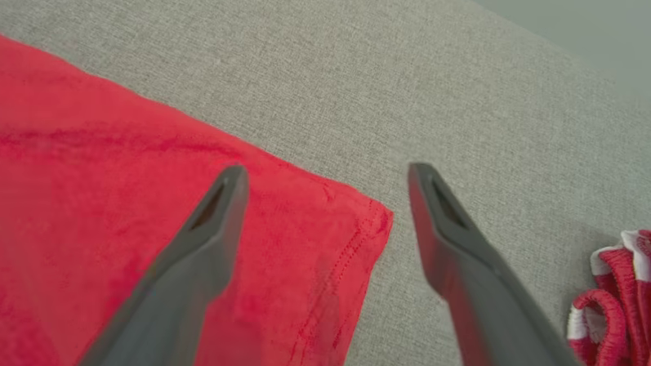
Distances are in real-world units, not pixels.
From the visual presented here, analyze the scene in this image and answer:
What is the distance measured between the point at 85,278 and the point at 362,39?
0.22 meters

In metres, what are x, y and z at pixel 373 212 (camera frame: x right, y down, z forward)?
(0.026, 0.015, 0.221)

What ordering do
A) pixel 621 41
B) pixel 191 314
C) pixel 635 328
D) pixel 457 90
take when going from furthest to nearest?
pixel 621 41 → pixel 457 90 → pixel 635 328 → pixel 191 314

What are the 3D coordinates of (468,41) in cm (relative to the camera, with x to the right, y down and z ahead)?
(11.2, -11.1, 30.9)

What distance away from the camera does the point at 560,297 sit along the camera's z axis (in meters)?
0.26

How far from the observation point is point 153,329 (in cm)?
6.5

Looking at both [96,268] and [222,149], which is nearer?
[96,268]

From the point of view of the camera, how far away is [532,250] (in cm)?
26.1

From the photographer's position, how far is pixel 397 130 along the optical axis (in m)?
0.26

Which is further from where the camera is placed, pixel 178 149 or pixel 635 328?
pixel 635 328

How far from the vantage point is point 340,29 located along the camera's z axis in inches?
10.68

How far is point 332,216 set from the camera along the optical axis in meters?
0.22

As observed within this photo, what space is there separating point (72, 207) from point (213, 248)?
144 millimetres

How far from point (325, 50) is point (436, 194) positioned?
0.621 feet

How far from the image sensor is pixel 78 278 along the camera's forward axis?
18.0 cm

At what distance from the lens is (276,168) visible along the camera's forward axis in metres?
0.22

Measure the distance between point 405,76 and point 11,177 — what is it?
0.763 feet

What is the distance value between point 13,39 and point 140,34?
65mm

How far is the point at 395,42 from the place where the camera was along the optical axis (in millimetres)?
283

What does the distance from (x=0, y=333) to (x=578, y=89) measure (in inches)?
15.99

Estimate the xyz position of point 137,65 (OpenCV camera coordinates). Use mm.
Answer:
(-106, -66, 219)

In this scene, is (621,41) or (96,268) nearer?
(96,268)

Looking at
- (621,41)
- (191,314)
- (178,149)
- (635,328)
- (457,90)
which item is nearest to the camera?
(191,314)
